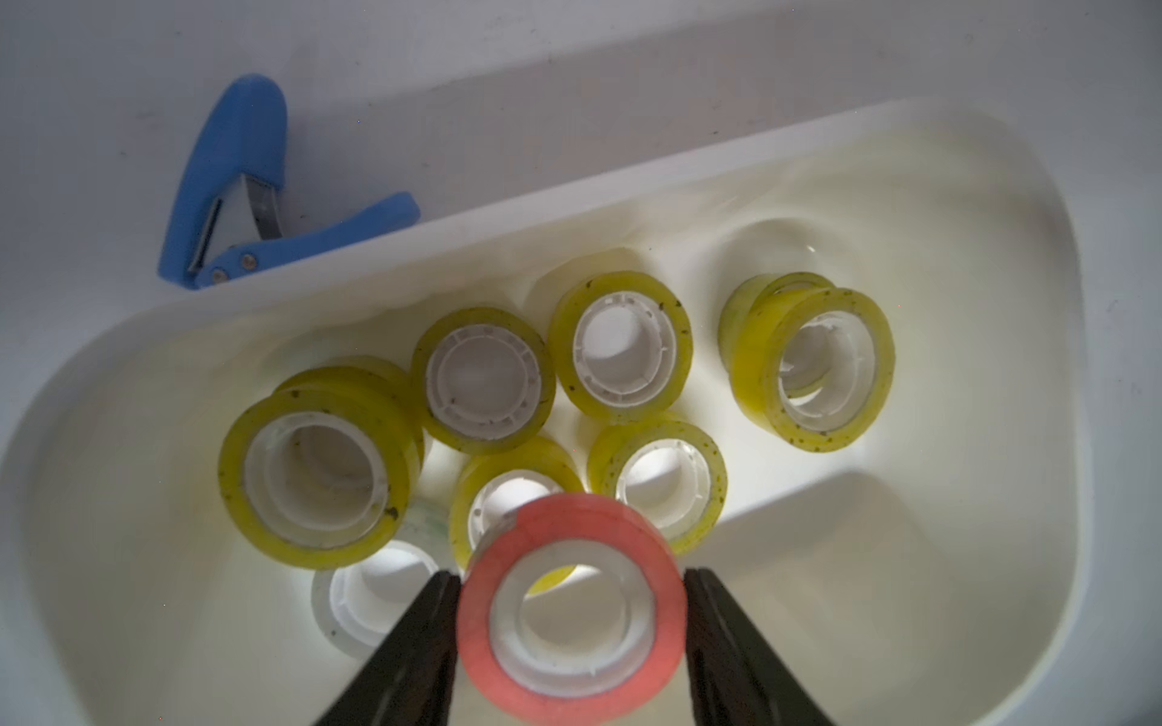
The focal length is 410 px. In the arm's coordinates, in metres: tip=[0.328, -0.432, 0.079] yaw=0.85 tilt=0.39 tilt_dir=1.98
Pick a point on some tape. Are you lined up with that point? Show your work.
Tape: pixel (546, 686)
Spot straight below the gripper: (553, 501)
Error right in the picture ≈ -0.008 m
Error up in the picture ≈ -0.018 m
Picture right, in the arm's axes = (cos(yaw), sin(yaw)) = (cos(0.85), sin(0.85)) = (0.660, 0.751)
Picture up, in the arm's axes = (-sin(yaw), cos(yaw)) = (-0.751, 0.660)
Move = error right · picture right + error up · picture up = -0.008 · (0.660, 0.751) + (-0.018) · (-0.751, 0.660) = (0.008, -0.018) m
Goal = tip + move = (0.328, -0.432) + (0.008, -0.018) = (0.336, -0.450) m
Distance to move = √(0.008² + (-0.018)²) = 0.01970 m
Lined up (within 0.02 m)? 0.01970 < 0.02, so yes
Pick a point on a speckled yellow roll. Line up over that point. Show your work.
Speckled yellow roll: pixel (684, 515)
Spot straight below the gripper: (553, 501)
Error right in the picture ≈ 0.048 m
Error up in the picture ≈ -0.010 m
Picture right, in the arm's axes = (cos(yaw), sin(yaw)) = (cos(0.85), sin(0.85)) = (0.660, 0.751)
Picture up, in the arm's axes = (-sin(yaw), cos(yaw)) = (-0.751, 0.660)
Move = error right · picture right + error up · picture up = 0.048 · (0.660, 0.751) + (-0.010) · (-0.751, 0.660) = (0.039, 0.029) m
Goal = tip + move = (0.328, -0.432) + (0.039, 0.029) = (0.367, -0.403) m
Distance to move = √(0.039² + 0.029²) = 0.049 m
Lined up before moving (within 0.02 m)? 0.049 ≥ 0.02, so no
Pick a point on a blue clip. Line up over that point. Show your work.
Blue clip: pixel (239, 149)
Spot straight below the gripper: (553, 501)
Error right in the picture ≈ -0.084 m
Error up in the picture ≈ 0.100 m
Picture right, in the arm's axes = (cos(yaw), sin(yaw)) = (cos(0.85), sin(0.85)) = (0.660, 0.751)
Picture up, in the arm's axes = (-sin(yaw), cos(yaw)) = (-0.751, 0.660)
Move = error right · picture right + error up · picture up = -0.084 · (0.660, 0.751) + 0.100 · (-0.751, 0.660) = (-0.131, 0.003) m
Goal = tip + move = (0.328, -0.432) + (-0.131, 0.003) = (0.197, -0.429) m
Distance to move = √((-0.131)² + 0.003²) = 0.131 m
Lined up before moving (within 0.02 m)? 0.131 ≥ 0.02, so no
